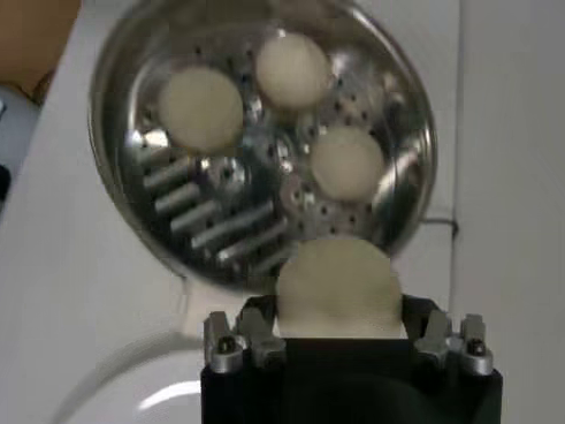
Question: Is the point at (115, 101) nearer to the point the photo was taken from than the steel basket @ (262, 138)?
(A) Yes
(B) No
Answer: A

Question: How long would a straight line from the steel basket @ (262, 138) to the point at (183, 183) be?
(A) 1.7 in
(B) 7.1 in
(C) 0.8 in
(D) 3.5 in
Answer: D

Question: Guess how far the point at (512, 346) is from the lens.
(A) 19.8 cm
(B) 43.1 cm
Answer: B

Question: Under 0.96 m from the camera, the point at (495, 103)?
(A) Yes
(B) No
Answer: A

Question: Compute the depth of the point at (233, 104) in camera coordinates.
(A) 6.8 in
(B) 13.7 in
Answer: B

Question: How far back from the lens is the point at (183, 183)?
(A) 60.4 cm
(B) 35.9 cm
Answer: B

